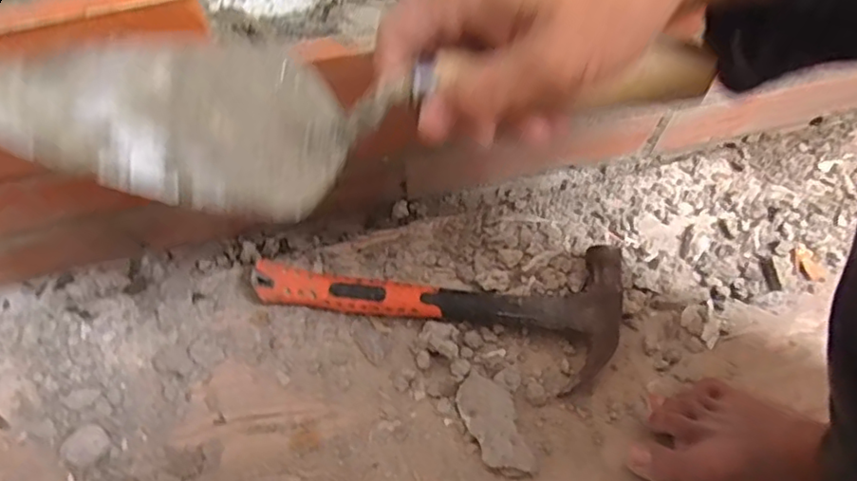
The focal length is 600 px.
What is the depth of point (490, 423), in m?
0.468
